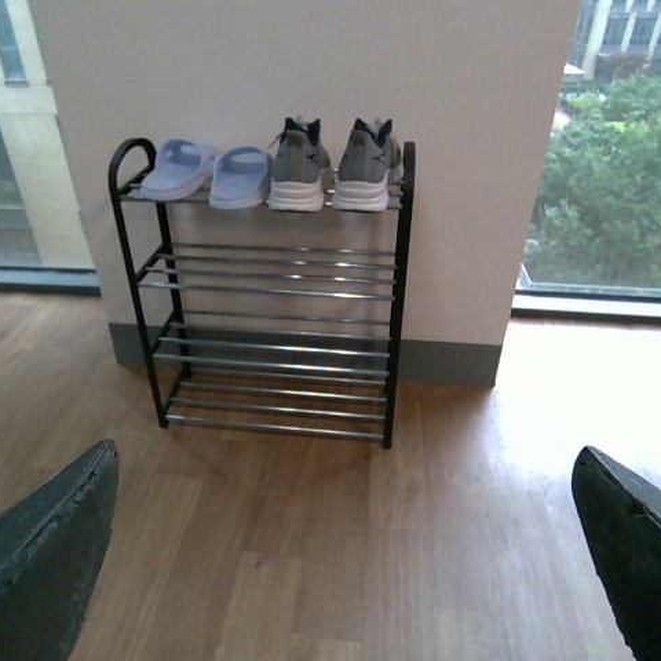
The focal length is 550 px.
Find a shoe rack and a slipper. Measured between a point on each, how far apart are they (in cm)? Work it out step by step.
Shoe rack: at (309, 371), depth ≈ 130.2 cm
Slipper: at (241, 172), depth ≈ 91.6 cm
Gap across the image ≈ 37.4 cm
Depth gap = 130.2 − 91.6 = 38.6 cm
Distance = √(gap across the image² + depth gap²) = √(37.4² + 38.6²) = 53.7 cm
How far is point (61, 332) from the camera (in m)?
1.576
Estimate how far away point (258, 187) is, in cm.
89.9
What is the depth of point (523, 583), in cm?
90.9
